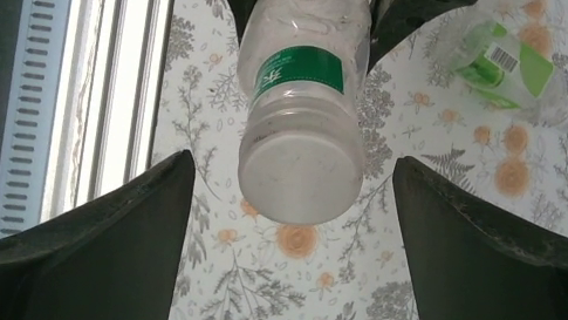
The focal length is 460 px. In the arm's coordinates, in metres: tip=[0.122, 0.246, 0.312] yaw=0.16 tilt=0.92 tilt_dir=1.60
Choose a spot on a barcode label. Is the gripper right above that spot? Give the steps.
Barcode label: at (499, 55)
Where the gripper would land: (292, 165)
Offset right in the image ~ 0.231 m
Offset up in the image ~ 0.077 m
Image right, in the arm's axes = (cos(yaw), sin(yaw)) = (cos(0.16), sin(0.16)) = (0.987, 0.159)
Image up, in the arm's axes = (-sin(yaw), cos(yaw)) = (-0.159, 0.987)
Move = offset right * image right + offset up * image up = 0.231 * (0.987, 0.159) + 0.077 * (-0.159, 0.987) = (0.216, 0.113) m
New position = tip + move = (0.122, 0.246) + (0.216, 0.113) = (0.338, 0.359) m
Distance to move = sqrt(0.216**2 + 0.113**2) = 0.244 m
Lined up (within 0.02 m)? 0.244 >= 0.02, so no
